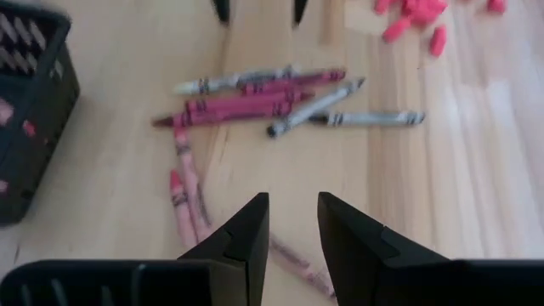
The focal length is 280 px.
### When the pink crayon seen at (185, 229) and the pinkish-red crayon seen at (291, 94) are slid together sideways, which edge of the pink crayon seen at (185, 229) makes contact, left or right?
right

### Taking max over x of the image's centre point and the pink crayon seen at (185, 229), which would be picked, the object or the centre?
the centre

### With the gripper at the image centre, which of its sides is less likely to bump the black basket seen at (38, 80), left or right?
right

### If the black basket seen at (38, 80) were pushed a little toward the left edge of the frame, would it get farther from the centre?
yes

